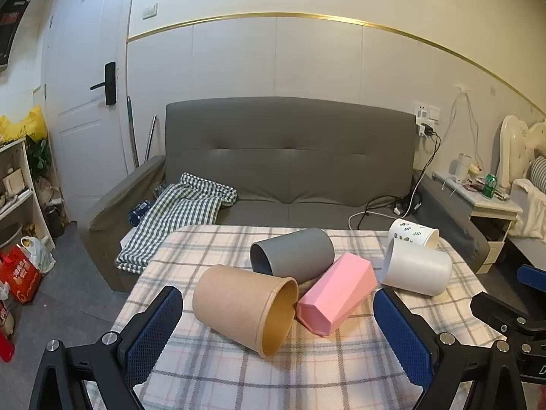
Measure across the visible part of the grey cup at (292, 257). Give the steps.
Real span ≈ 6.7 cm
Opposite edges: (286, 233), (299, 283)
Span in the image = sqrt((299 - 286)^2 + (283 - 233)^2) = 52 px
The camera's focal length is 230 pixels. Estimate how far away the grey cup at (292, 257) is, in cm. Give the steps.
Distance = focal length * real span / span in the image = 230 * 6.7 / 52 = 29.6 cm
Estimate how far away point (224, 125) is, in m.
0.917
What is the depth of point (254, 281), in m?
0.214
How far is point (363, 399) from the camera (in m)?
0.174
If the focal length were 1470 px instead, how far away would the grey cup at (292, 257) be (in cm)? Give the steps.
Distance = focal length * real span / span in the image = 1470 * 6.7 / 52 = 189.4 cm
